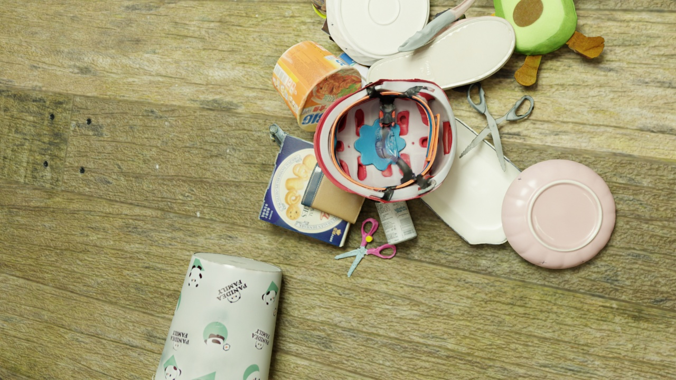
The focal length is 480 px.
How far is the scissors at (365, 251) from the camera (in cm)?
97.7
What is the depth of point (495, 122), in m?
0.87
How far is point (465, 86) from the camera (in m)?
0.89
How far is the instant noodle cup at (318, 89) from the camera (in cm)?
92.6
